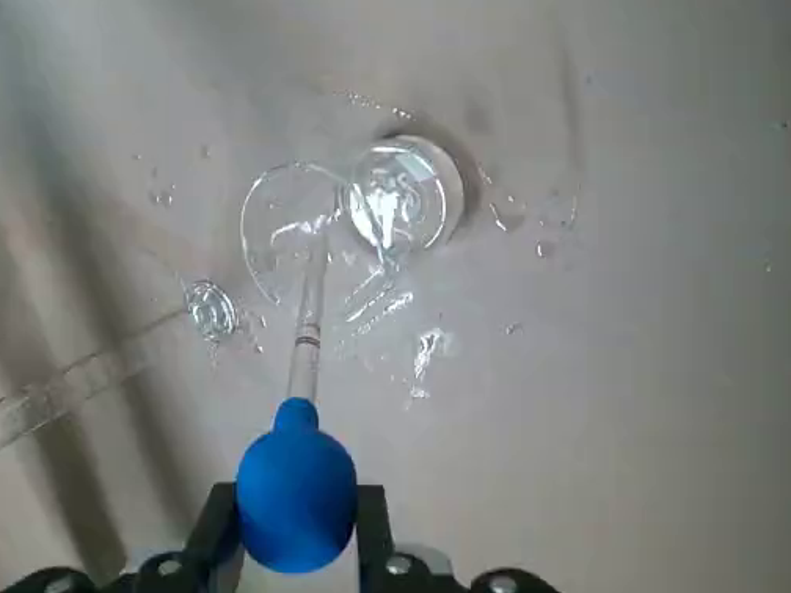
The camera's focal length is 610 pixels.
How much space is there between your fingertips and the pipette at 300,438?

approx 0.9 inches

